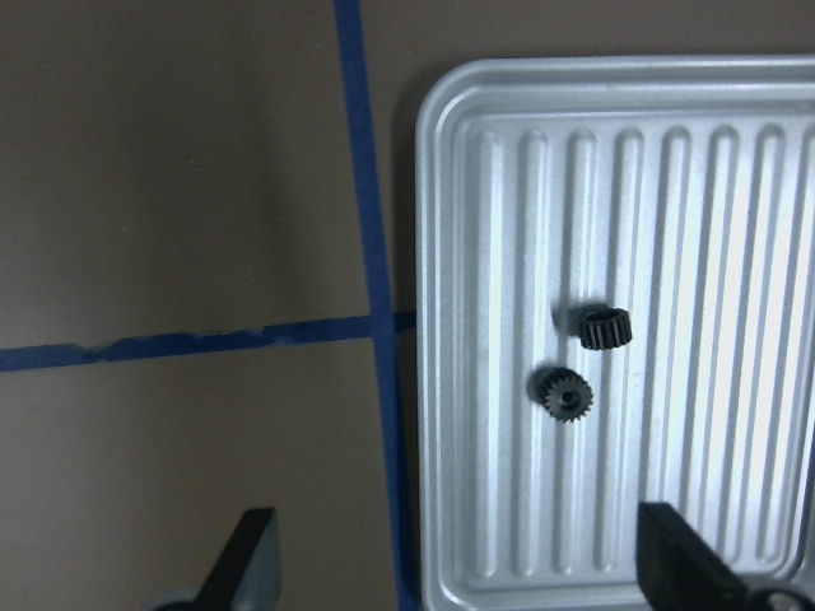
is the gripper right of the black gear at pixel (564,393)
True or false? False
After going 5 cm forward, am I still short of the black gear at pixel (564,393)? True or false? True
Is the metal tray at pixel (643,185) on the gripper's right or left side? Right
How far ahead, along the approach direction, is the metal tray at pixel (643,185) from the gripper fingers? 11.0 cm
